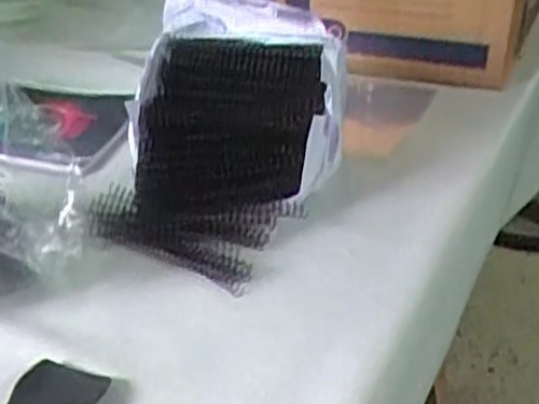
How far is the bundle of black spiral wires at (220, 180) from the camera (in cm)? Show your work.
Opposite edges: (317, 43), (218, 284)
Physical size ~ 24.2 cm
Size in pixels = sqrt((317 - 218)**2 + (284 - 43)**2) = 261 px
Focal length ~ 790 px
Distance from the camera = focal length * physical size / size in pixels = 790 * 24.2 / 261 = 73.2 cm
